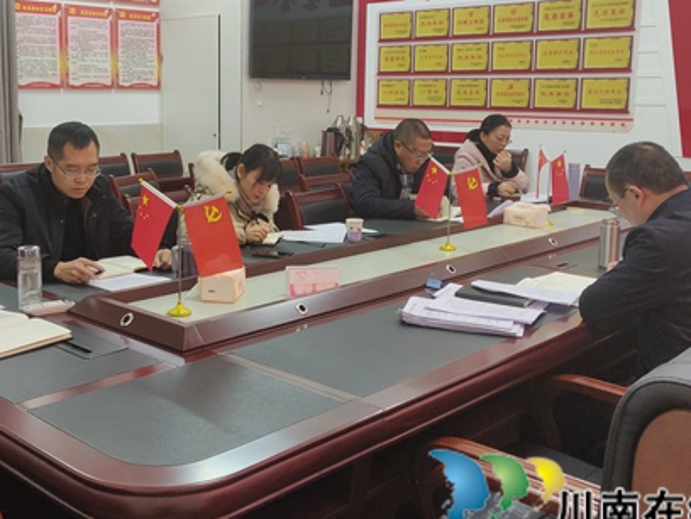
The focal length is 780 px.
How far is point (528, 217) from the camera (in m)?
3.528
